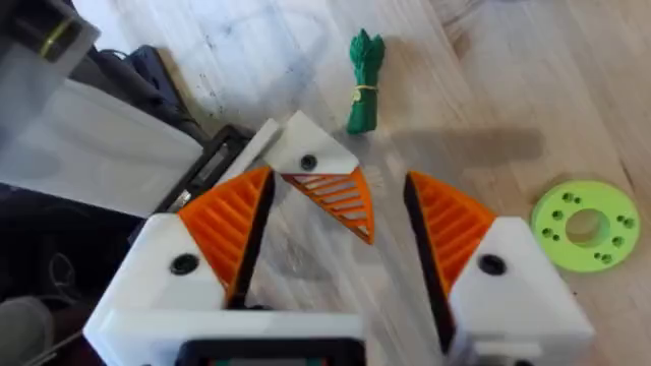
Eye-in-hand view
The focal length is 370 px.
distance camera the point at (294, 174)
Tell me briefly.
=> It's 24.3 centimeters away.
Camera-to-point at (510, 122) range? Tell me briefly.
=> 37.1 centimeters, roughly.
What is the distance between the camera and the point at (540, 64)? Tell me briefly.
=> It's roughly 36.0 centimeters from the lens.
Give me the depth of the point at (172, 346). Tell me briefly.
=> Around 10.2 centimeters.
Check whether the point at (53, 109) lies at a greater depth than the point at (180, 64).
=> No.
